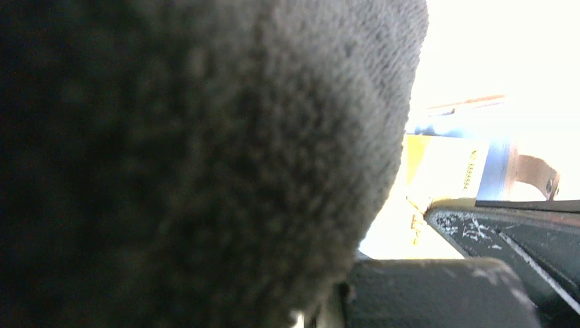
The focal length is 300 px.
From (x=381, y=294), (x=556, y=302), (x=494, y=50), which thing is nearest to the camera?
(x=381, y=294)

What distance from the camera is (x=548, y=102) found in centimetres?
20.5

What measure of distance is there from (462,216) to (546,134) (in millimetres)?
116

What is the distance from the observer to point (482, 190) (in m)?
0.197

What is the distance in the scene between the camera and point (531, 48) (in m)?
0.186

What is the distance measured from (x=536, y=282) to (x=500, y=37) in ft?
0.454

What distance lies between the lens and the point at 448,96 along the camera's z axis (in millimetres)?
172

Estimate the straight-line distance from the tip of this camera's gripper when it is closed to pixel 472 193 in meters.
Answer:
0.099

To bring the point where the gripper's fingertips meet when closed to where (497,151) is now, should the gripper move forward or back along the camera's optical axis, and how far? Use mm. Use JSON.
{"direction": "forward", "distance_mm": 43}

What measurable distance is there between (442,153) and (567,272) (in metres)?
0.076

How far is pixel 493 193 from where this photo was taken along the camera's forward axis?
0.658ft

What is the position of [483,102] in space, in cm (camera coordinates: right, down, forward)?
(11.8, -3.8, 18.3)

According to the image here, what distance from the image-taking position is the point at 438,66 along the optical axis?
0.540 feet

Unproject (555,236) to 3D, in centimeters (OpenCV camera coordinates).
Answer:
(12.0, 3.4, 13.4)

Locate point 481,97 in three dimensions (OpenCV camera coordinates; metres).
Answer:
(0.116, -0.041, 0.181)

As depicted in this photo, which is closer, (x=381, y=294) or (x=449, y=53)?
(x=381, y=294)

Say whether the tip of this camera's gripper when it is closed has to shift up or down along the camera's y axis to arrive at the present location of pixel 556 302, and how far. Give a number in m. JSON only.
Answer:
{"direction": "down", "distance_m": 0.047}

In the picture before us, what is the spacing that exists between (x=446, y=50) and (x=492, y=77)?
4.1 centimetres

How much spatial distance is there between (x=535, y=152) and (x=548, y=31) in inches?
3.15

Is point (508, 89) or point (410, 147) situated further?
point (508, 89)

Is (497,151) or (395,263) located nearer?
(395,263)

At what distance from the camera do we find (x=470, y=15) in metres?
0.164

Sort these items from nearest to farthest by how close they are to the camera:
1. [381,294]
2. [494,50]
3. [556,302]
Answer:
[381,294] < [556,302] < [494,50]

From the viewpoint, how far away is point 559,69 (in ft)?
0.657

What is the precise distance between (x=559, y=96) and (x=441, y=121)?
4.37 inches

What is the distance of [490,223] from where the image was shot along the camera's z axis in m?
0.153

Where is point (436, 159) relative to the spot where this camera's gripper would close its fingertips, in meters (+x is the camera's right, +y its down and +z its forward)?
(0.077, -0.022, 0.010)
